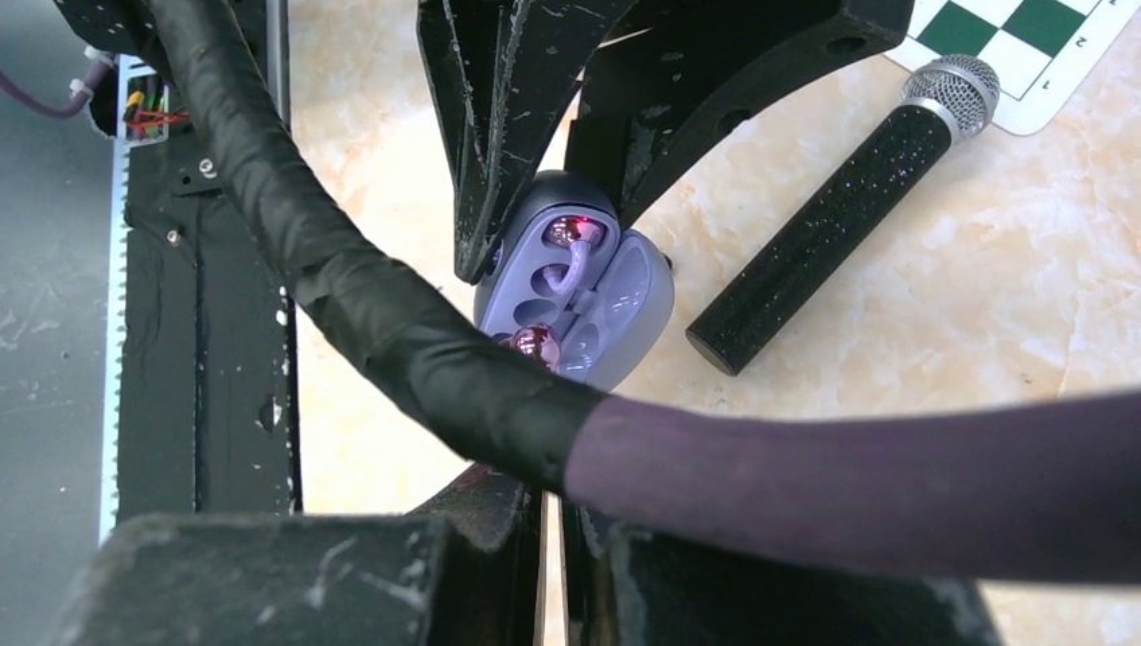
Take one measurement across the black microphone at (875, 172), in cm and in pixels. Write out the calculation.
Real size ≈ 22.6 cm
Edge pixels: (699, 348), (986, 63)
Size in the image = √((986 - 699)² + (348 - 63)²) = 404 px
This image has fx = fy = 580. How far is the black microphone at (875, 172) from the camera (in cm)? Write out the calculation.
Depth = focal length × real size / size in the image = 580 × 22.6 / 404 = 32.4 cm
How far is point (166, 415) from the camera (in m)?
0.37
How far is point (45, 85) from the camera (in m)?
0.44
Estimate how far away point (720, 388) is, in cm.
34.8
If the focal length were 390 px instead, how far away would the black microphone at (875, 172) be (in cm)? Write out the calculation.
Depth = focal length × real size / size in the image = 390 × 22.6 / 404 = 21.8 cm
